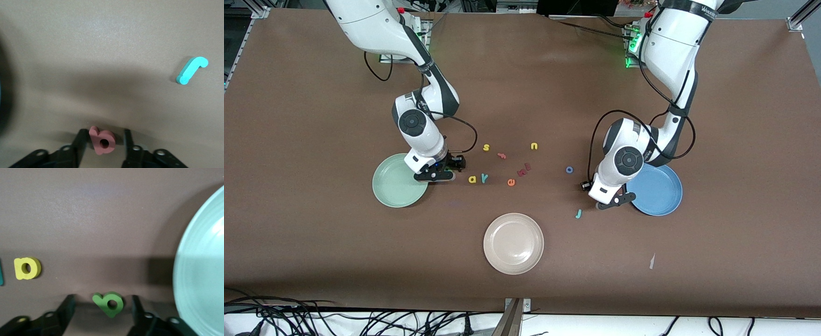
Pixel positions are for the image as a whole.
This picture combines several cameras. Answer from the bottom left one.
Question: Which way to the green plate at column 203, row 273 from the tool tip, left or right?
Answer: right

